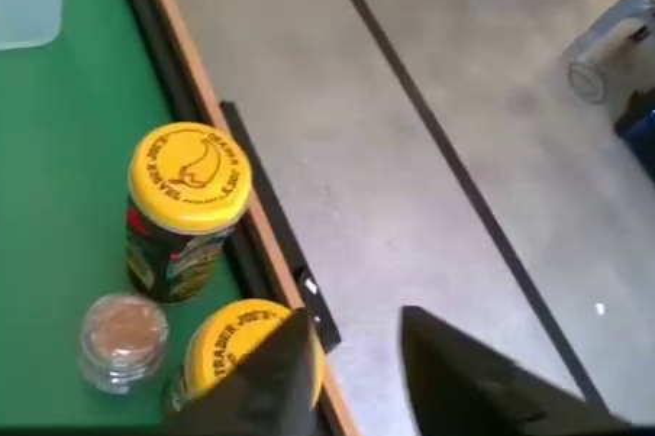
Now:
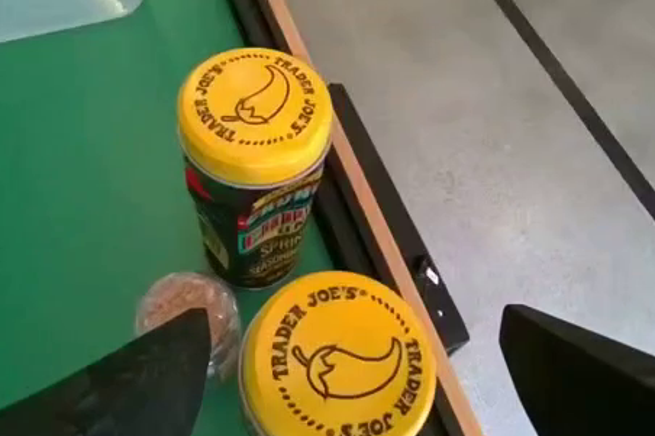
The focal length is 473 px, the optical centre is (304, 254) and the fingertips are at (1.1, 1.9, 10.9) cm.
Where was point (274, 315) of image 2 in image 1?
[214, 331]
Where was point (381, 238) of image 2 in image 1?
[276, 262]
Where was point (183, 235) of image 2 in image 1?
[105, 255]
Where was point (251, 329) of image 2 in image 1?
[195, 342]
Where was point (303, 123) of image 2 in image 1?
[231, 188]
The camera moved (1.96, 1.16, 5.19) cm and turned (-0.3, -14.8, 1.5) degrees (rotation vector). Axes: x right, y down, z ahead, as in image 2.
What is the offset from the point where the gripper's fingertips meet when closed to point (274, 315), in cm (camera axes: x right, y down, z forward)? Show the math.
In image 1: (214, 331)
Lens distortion: small
With the camera's turn undone = (214, 331) rotated by (0.3, 14.8, -1.5) degrees = (339, 328)
Disparity in x = 339 - 274 = 65 px
Pixels from centre = 339 - 304 = 35 px
Depth = (focal length * move right - pixels from centre * move ahead) / disparity = (473 * 1.96 - 35 * 5.19) / 65 = (927.08 - 181.65) / 65 = 745.43 / 65 = 11.5 cm
Right of the camera = (x - centre x) * depth / focal length = (274 - 304) * 11.5 / 473 = -0.7 cm
Down from the camera = (y - centre y) * depth / focal length = (315 - 254) * 11.5 / 473 = 1.5 cm
From the fingertips = (right, down, depth) - fingertips = (-0.7, 1.5, 11.5) - (1.1, 1.9, 10.9) = (-1.8, -0.4, 0.6) cm
Between the fingers? maybe
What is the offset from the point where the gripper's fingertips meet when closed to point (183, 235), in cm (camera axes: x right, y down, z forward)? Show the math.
In image 1: (105, 255)
Lens distortion: small
With the camera's turn undone = (105, 255) rotated by (0.3, 14.8, -1.5) degrees = (237, 256)
Disparity in x = 237 - 183 = 54 px
Pixels from centre = 237 - 304 = -67 px
Depth = (focal length * move right - pixels from centre * move ahead) / disparity = (473 * 1.96 - (-67) * 5.19) / 54 = (927.08 - (-347.73)) / 54 = 1274.81 / 54 = 23.6 cm
Right of the camera = (x - centre x) * depth / focal length = (183 - 304) * 23.6 / 473 = -6.0 cm
Down from the camera = (y - centre y) * depth / focal length = (235 - 254) * 23.6 / 473 = -0.9 cm
From the fingertips = (right, down, depth) - fingertips = (-6.0, -0.9, 23.6) - (1.1, 1.9, 10.9) = (-7.1, -2.8, 12.7) cm
Between the fingers? no
